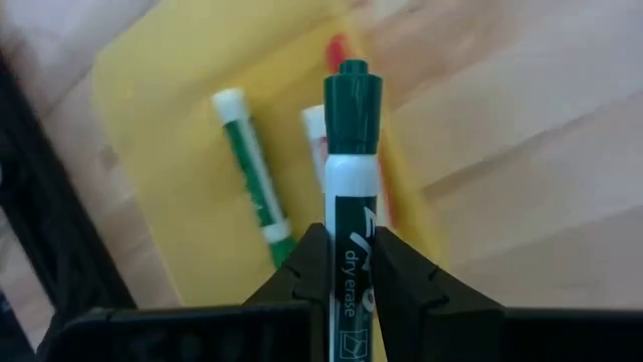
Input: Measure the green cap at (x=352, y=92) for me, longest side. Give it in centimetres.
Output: ~2.7 cm
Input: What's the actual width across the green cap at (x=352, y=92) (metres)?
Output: ~0.016 m
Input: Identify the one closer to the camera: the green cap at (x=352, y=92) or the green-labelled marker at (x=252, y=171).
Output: the green cap
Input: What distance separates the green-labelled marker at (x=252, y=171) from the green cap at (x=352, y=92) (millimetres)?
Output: ~115 mm
